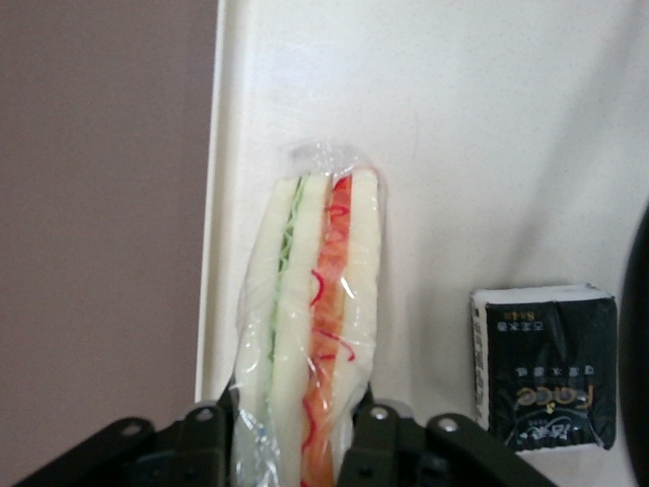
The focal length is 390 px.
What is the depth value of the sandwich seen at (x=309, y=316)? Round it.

13 centimeters

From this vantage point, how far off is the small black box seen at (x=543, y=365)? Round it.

16 centimeters

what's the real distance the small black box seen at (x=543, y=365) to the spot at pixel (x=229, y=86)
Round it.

19 centimeters

